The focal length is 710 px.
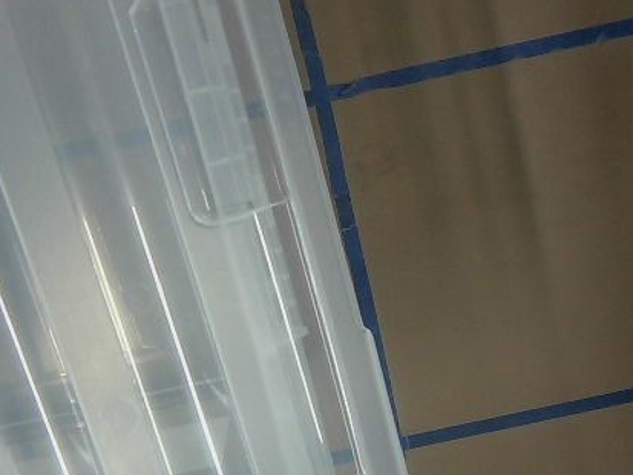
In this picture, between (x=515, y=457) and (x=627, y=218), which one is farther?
(x=515, y=457)

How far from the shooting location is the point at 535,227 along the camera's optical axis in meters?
0.455

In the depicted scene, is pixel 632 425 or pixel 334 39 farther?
pixel 632 425

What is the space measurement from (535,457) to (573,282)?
5.01 inches

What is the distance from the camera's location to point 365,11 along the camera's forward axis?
17.19 inches

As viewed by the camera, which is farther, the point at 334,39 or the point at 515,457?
the point at 515,457

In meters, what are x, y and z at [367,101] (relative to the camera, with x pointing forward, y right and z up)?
(0.445, 0.032, 0.084)

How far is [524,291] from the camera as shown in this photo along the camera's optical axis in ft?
1.518

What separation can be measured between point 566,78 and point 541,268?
0.397 ft

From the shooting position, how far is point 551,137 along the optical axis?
44.5cm

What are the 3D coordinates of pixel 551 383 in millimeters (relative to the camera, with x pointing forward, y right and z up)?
(473, 160, -100)

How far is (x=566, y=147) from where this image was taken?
17.56 inches

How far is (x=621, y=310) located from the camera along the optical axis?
18.21 inches

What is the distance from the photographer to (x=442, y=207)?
1.492 feet

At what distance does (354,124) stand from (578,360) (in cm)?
21.8

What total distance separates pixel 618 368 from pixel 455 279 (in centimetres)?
13.0

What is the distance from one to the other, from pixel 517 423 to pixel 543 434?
0.067 feet

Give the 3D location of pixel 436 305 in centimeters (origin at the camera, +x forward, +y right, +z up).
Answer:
(46.6, 7.9, -4.5)

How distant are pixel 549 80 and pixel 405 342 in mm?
191

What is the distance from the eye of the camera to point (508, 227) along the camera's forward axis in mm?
456

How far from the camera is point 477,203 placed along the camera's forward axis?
17.86 inches
